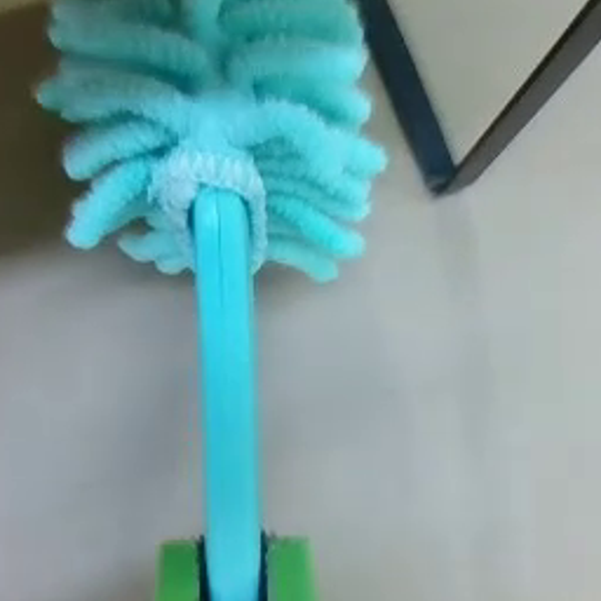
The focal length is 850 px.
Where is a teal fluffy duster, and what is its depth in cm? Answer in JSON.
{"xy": [210, 71], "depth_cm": 15.2}
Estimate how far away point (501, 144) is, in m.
0.20
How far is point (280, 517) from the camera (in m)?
0.23
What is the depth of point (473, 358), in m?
0.23
